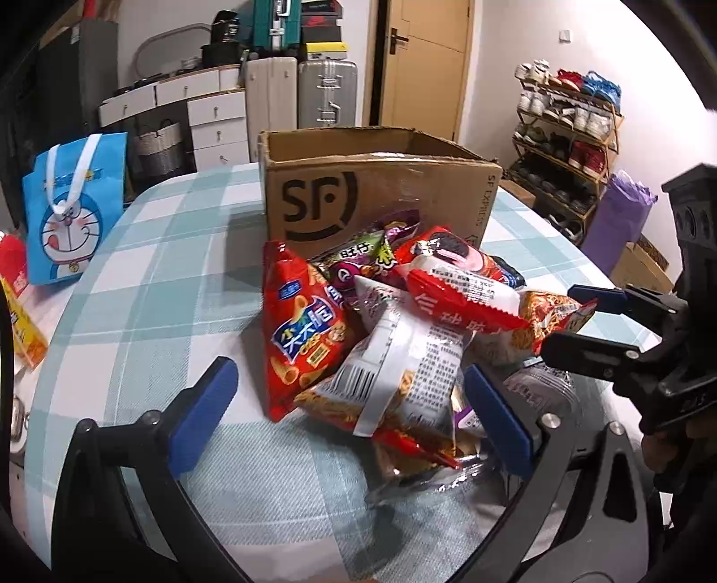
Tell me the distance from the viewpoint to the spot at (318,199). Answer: Approximately 8.6 in.
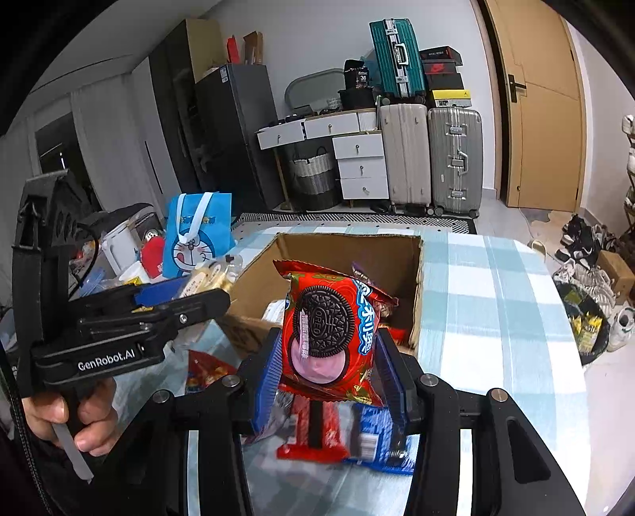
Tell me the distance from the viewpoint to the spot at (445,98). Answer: Approximately 43.4 in.
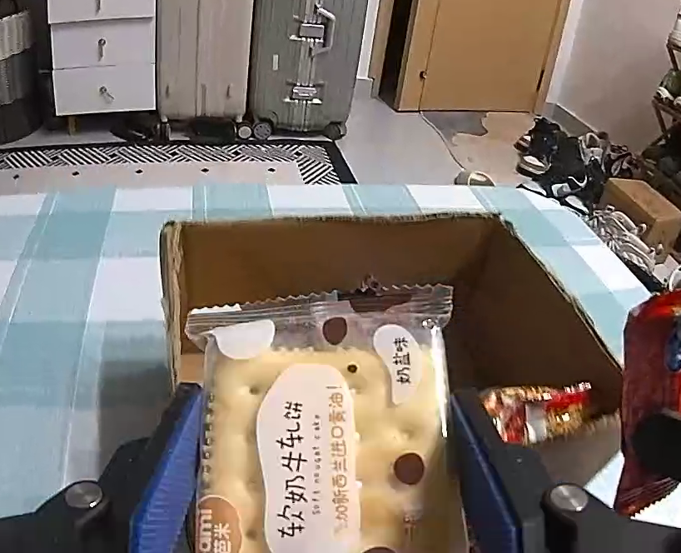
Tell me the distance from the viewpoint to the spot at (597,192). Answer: Approximately 79.8 in.
